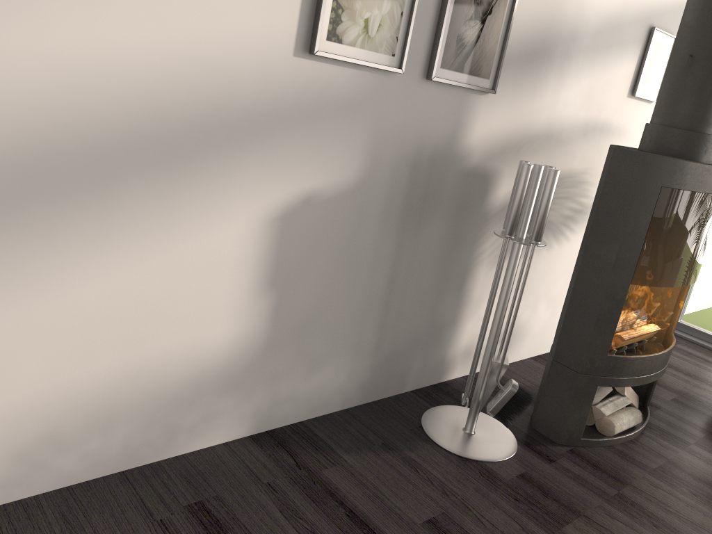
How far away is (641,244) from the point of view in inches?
93.3

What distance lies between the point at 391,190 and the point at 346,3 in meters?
0.70

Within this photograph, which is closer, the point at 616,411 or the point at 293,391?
the point at 293,391

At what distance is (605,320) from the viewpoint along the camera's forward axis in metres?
2.44

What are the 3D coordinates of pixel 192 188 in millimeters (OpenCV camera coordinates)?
(-471, -157, 1781)

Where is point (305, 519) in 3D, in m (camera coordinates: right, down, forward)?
(-0.15, 0.84, 1.87)

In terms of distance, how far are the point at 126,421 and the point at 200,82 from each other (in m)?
1.04

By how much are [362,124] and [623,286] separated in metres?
1.21

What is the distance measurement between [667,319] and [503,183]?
3.62 ft

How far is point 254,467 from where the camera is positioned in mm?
2066

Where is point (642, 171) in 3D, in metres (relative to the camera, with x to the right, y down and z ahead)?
(1.06, -0.27, 2.29)

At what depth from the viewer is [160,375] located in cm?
191

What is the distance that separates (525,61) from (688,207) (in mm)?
874

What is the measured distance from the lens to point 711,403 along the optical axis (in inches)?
130

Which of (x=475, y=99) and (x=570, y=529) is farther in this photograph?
(x=475, y=99)

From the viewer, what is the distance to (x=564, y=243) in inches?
130

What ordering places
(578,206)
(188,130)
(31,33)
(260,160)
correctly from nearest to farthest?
(31,33) < (188,130) < (260,160) < (578,206)

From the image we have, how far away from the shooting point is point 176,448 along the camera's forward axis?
80.3 inches

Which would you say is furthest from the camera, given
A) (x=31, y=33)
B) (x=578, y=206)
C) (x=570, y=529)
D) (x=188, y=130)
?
(x=578, y=206)

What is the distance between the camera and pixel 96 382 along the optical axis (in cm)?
177

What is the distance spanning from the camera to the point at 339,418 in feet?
8.08

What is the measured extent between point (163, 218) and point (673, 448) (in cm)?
241

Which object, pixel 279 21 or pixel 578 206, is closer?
pixel 279 21
